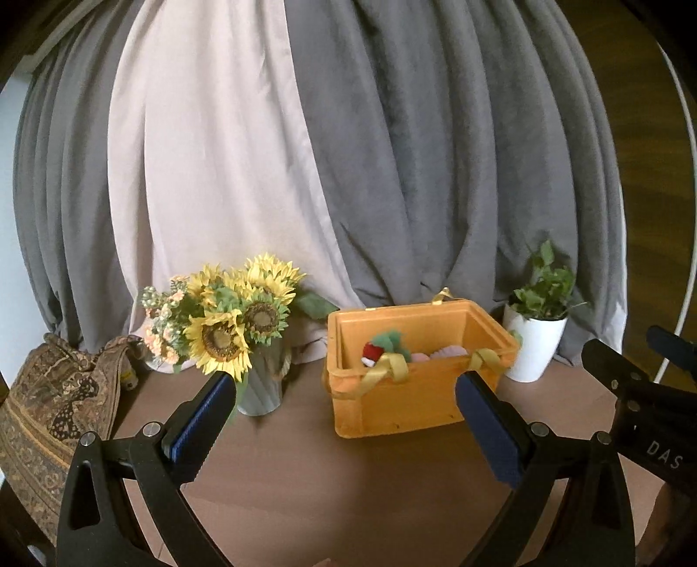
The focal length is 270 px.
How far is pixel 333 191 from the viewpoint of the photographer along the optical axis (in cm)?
49.5

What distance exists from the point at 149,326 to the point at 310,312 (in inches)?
10.59

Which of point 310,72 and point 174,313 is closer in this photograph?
point 174,313

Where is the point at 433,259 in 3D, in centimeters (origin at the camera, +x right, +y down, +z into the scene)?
(17.6, -7.2, 51.4)

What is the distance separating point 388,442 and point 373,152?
46.8 cm

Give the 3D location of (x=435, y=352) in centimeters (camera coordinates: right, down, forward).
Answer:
(17.9, 11.2, 50.5)

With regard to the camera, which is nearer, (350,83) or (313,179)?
(350,83)

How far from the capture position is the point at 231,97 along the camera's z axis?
1.156 feet

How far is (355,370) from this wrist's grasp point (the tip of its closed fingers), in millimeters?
209

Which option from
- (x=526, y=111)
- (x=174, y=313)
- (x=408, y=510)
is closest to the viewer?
(x=408, y=510)

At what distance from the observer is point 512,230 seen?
1.594ft

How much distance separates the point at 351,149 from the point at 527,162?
350mm

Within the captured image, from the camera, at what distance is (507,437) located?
6.2cm

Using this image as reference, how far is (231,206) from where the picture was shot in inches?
17.41

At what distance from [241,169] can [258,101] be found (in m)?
0.13

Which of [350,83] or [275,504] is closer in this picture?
[275,504]

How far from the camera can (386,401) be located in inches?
14.17

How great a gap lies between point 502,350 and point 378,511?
27.8 centimetres

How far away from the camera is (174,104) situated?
32.7 centimetres

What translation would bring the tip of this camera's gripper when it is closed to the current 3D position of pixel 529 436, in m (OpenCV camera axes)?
(0.055, 0.007, -0.072)

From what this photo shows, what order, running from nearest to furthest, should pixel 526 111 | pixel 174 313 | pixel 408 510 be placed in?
pixel 408 510, pixel 174 313, pixel 526 111

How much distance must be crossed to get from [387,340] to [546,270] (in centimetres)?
35.1

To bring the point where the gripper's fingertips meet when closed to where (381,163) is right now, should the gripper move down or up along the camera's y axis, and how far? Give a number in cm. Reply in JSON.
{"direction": "up", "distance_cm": 25.6}

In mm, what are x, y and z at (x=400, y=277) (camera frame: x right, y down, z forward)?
(107, -36, 514)

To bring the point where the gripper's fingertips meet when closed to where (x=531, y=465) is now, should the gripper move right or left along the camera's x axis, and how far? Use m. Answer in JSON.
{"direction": "right", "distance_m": 0.050}

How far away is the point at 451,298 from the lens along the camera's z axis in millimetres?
496

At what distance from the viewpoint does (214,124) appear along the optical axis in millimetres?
371
